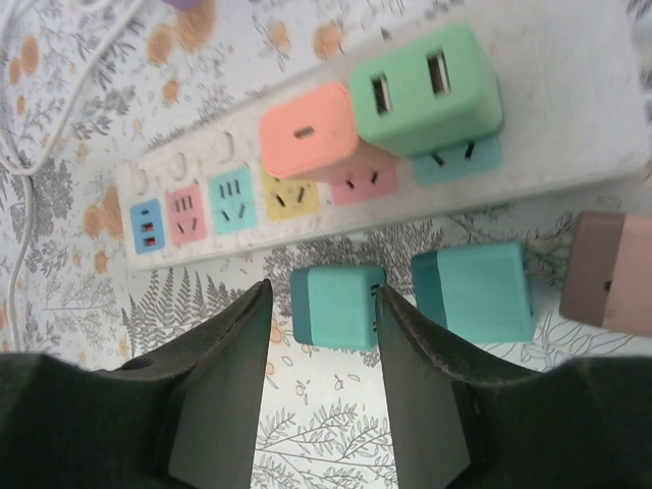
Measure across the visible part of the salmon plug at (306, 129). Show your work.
Actual size: about 2.8 cm
Endpoints: (296, 96), (319, 168)
Size in pixels = sqrt((319 - 296)^2 + (168 - 96)^2) = 76 px
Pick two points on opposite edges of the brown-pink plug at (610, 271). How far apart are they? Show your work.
Actual size: about 4.0 cm
Endpoints: (605, 328), (617, 213)
Size in pixels = sqrt((617 - 605)^2 + (328 - 213)^2) = 116 px
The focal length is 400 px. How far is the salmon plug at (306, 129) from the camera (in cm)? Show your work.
Depth = focal length * actual size / size in pixels = 400 * 2.8 / 76 = 14.7 cm
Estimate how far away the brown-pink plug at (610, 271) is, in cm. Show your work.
Depth = focal length * actual size / size in pixels = 400 * 4.0 / 116 = 13.8 cm
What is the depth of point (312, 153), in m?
0.144
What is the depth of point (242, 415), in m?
0.099
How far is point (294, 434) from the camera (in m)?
0.254
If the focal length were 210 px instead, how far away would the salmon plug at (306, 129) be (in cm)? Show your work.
Depth = focal length * actual size / size in pixels = 210 * 2.8 / 76 = 7.7 cm
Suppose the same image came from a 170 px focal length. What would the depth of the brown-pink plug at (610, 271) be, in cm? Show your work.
Depth = focal length * actual size / size in pixels = 170 * 4.0 / 116 = 5.9 cm
